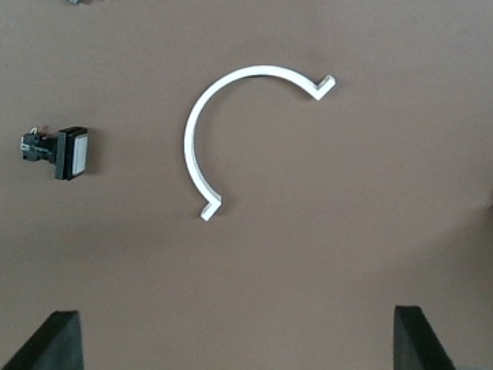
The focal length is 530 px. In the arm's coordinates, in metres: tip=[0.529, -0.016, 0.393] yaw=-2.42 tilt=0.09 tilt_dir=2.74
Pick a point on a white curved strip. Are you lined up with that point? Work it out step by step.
White curved strip: pixel (193, 130)
Spot straight below the gripper: (247, 113)
Gap right in the picture ≈ -0.057 m
Gap up in the picture ≈ -0.014 m
Picture right, in the arm's axes = (cos(yaw), sin(yaw)) = (cos(-2.42), sin(-2.42)) = (-0.751, -0.661)
Picture up, in the arm's axes = (-sin(yaw), cos(yaw)) = (0.661, -0.751)
Move = gap right · picture right + gap up · picture up = -0.057 · (-0.751, -0.661) + (-0.014) · (0.661, -0.751) = (0.034, 0.048) m
Goal = tip + move = (0.529, -0.016) + (0.034, 0.048) = (0.563, 0.032) m
Length of the move = √(0.034² + 0.048²) = 0.059 m
Lined up (within 0.02 m)? 0.059 ≥ 0.02, so no
